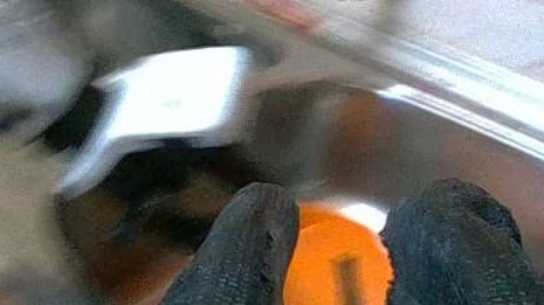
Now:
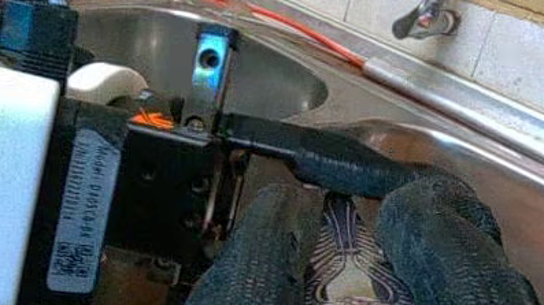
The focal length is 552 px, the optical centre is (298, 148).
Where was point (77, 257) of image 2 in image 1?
moved
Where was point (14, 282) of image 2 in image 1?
moved
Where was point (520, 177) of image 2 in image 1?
[470, 127]
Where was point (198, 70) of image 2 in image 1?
moved
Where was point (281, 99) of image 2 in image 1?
hidden
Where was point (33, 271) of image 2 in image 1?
moved
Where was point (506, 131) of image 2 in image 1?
[456, 86]
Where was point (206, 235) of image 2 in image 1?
moved
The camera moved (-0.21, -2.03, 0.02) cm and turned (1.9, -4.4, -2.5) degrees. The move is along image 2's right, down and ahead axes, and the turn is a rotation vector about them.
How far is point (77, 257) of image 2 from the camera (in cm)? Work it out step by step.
Match in image 1: it moved, so can't triangulate
Depth ≈ 11.5 cm
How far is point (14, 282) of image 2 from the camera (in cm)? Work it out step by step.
Match in image 1: it moved, so can't triangulate
Depth ≈ 10.3 cm
